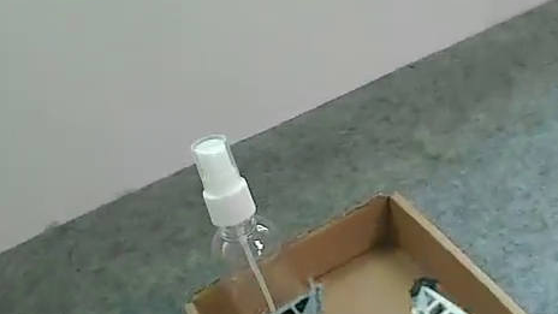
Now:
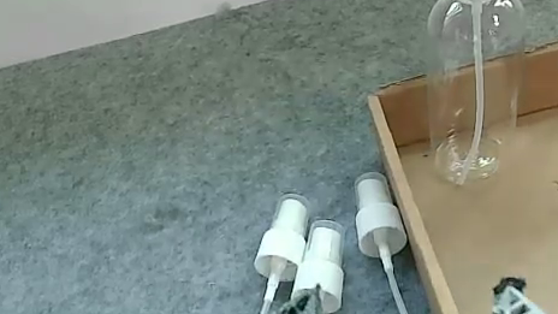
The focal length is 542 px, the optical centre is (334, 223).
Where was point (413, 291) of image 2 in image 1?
out of view
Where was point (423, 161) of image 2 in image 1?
out of view
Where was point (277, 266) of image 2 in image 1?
out of view
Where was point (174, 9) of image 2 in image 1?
[1, 239]
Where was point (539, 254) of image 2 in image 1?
out of view
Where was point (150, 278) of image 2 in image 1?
out of view
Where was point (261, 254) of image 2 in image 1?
out of view
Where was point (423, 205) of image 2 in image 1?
out of view
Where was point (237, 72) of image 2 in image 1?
[72, 289]
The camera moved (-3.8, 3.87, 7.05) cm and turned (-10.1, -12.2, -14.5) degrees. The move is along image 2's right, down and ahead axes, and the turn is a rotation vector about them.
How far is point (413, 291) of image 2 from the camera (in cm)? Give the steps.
In image 1: out of view, so can't triangulate
Depth ≈ 25.1 cm
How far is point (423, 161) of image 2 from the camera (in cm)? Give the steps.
In image 1: out of view, so can't triangulate
Depth ≈ 29.5 cm
